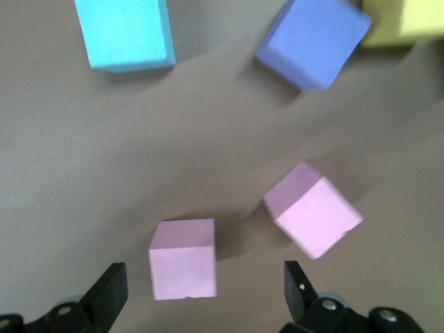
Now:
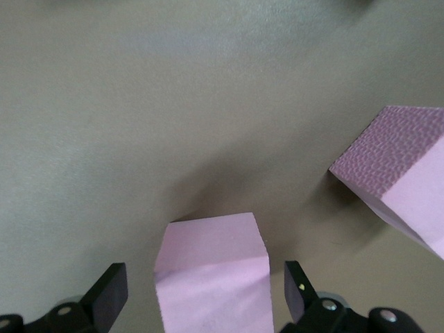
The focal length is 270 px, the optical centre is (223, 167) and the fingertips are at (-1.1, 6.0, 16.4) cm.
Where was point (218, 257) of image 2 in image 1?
[186, 245]
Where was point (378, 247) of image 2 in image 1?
[294, 247]
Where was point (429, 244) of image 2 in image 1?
[306, 246]
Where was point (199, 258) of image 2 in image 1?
[176, 245]
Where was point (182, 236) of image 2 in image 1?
[168, 230]
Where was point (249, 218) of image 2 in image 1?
[209, 222]
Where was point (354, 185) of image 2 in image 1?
[270, 209]
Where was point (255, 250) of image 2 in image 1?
[208, 241]
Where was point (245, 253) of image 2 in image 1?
[202, 243]
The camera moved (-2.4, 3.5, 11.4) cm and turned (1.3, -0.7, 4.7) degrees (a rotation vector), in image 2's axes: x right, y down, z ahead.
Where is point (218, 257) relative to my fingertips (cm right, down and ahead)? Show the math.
Match in image 1: (186, 245)
Lens distortion: small, but the point shifts too little to triangulate reliably
Depth by eye ≈ 14.3 cm
Right of the camera = (x - centre x) * depth / focal length = (218 - 223) * 14.3 / 270 = -0.3 cm
Down from the camera = (y - centre y) * depth / focal length = (257 - 167) * 14.3 / 270 = 4.8 cm
From the fingertips = (right, down, depth) - fingertips = (-0.3, 4.8, 14.3) - (-1.1, 6.0, 16.4) = (0.8, -1.2, -2.1) cm
Between the fingers? maybe
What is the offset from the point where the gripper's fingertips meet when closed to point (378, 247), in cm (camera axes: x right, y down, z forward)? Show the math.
Match in image 1: (294, 247)
Lens distortion: small
With the camera's turn undone = (294, 247) rotated by (-1.3, 0.7, -4.7) degrees = (305, 248)
Parallax in x = 305 - 378 = -73 px
Pixels from centre = 305 - 223 = 82 px
Depth = (focal length * move right - pixels from centre * move ahead) / parallax = (270 * (-2.4) - 82 * 11.4) / (-73) = (-648 - 934.8) / (-73) = -1582.8 / (-73) = 21.7 cm
Right of the camera ≈ 12.7 cm
Down from the camera ≈ 6.5 cm
From the fingertips = (right, down, depth) - fingertips = (12.7, 6.5, 21.7) - (-1.1, 6.0, 16.4) = (13.8, 0.5, 5.3) cm
Between the fingers? no
